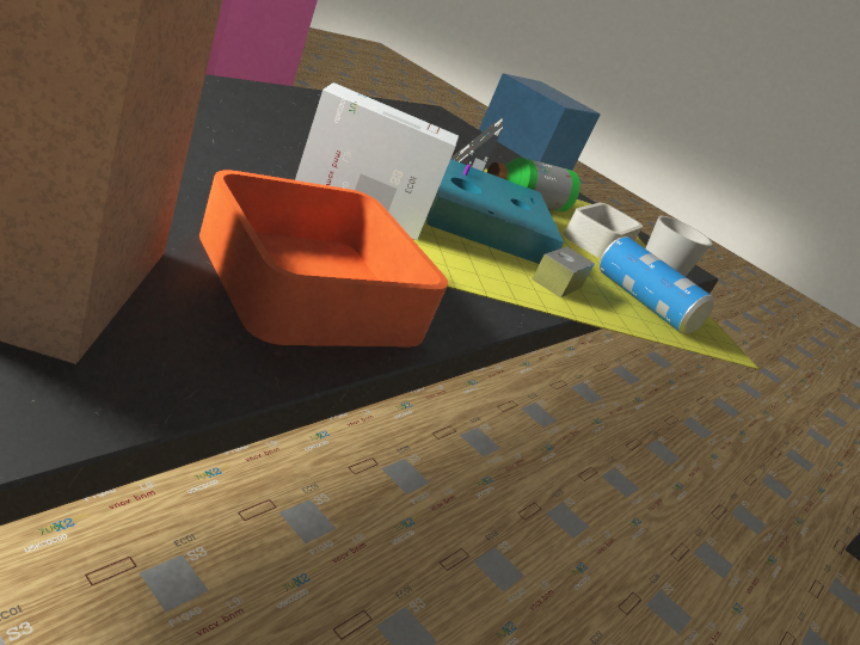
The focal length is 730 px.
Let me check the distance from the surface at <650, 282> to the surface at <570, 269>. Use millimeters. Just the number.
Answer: 119
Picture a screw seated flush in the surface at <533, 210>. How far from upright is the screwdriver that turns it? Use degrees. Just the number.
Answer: 2
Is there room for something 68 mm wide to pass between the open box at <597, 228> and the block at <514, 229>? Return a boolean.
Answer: false
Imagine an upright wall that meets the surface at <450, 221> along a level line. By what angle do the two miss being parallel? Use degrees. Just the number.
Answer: 0
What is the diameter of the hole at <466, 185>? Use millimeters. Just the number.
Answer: 40
